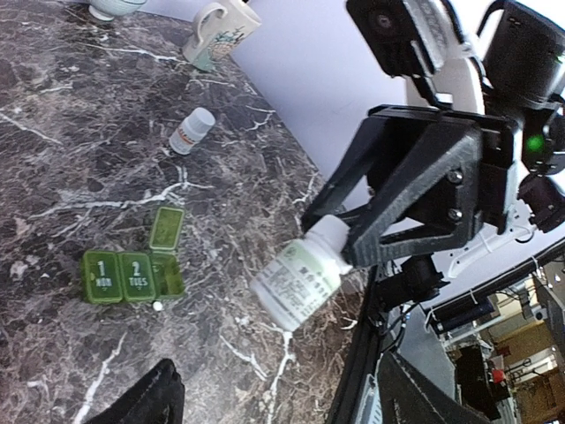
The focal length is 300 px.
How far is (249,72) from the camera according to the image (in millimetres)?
736

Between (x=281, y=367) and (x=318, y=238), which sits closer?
(x=318, y=238)

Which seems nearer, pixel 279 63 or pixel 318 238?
pixel 318 238

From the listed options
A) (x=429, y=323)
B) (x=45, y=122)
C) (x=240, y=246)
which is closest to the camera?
(x=45, y=122)

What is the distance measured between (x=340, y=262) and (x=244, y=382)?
0.211 meters

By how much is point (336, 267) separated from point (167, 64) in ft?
1.535

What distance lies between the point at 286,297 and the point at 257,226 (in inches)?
11.51

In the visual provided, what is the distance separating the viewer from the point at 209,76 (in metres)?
0.529

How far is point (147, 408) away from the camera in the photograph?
6.4 cm

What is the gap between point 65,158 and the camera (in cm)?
23.7

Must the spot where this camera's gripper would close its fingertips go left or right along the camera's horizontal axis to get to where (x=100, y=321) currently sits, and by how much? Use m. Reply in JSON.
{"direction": "left", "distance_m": 0.138}

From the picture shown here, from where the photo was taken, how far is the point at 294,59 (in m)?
0.687

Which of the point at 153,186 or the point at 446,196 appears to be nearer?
the point at 446,196

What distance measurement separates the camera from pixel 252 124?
558 mm

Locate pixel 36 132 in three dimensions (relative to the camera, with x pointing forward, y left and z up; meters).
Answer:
(0.219, 0.227, 0.076)

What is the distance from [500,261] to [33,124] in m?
0.961

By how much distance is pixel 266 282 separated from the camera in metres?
0.124

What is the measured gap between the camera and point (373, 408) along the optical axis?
1.257ft

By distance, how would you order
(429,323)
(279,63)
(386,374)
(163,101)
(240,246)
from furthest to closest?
(429,323) → (279,63) → (163,101) → (240,246) → (386,374)

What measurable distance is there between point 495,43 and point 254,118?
478mm

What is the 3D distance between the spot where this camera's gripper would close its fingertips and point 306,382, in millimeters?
277

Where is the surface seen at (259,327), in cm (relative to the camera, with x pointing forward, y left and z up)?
(32.0, 1.7, -12.6)

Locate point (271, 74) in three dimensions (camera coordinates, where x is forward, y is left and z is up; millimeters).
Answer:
(720, 9, 354)

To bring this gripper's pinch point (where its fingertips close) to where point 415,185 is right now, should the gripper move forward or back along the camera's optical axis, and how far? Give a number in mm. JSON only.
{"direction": "forward", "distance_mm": 25}

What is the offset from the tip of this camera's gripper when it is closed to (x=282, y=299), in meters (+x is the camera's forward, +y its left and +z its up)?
(0.028, 0.000, 0.019)

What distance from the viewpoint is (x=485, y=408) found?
2.275 metres

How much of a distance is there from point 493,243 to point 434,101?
1.300ft
